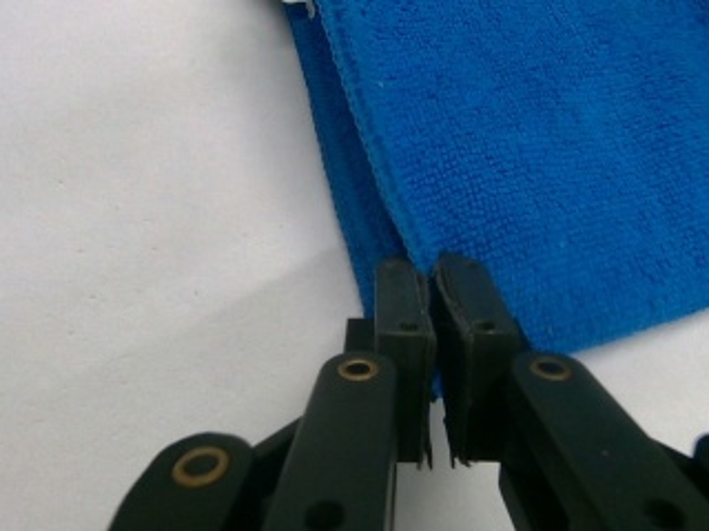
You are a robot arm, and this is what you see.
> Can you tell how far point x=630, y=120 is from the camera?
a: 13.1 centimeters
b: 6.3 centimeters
a
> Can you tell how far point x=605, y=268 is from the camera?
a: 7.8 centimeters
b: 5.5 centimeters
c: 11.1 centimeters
c
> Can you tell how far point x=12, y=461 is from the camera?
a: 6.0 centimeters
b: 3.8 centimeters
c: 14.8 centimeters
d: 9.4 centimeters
d
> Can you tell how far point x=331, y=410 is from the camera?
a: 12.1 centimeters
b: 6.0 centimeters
b
